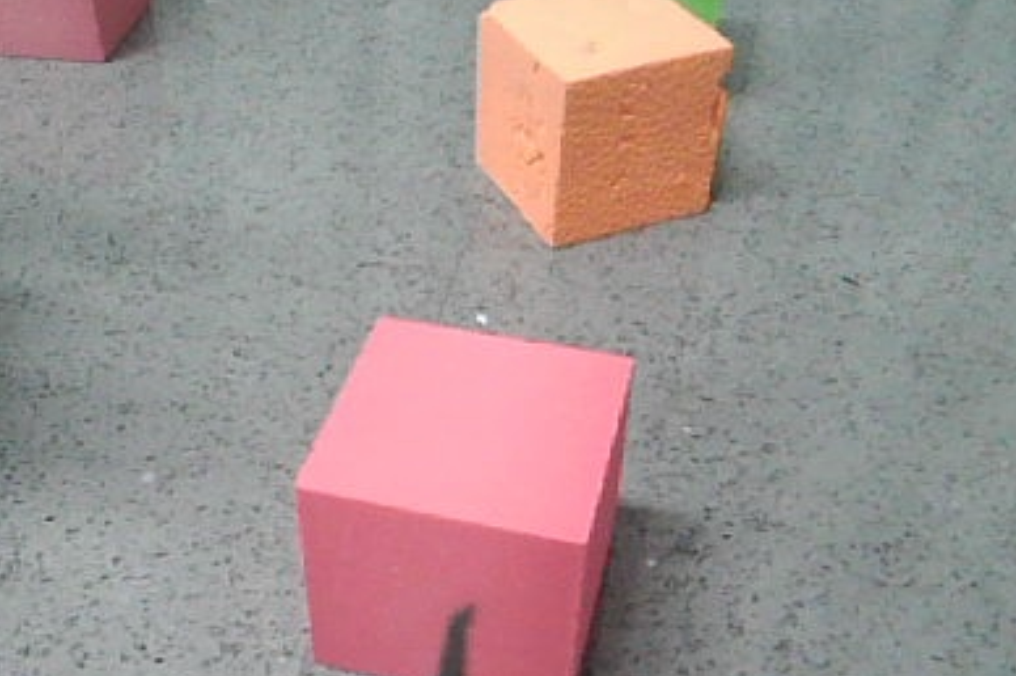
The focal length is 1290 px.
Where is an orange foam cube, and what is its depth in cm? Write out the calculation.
Position in the image: (603, 100)
Opposite edges: (477, 110), (724, 110)
Span in pixels = 724 - 477 = 247 px
Physical span ≈ 8.4 cm
Depth = focal length × physical span / span in pixels = 1290 × 8.4 / 247 = 43.9 cm
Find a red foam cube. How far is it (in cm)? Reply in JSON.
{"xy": [459, 480], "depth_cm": 26.6}
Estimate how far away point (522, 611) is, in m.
0.270
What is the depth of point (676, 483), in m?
0.348
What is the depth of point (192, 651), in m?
0.311
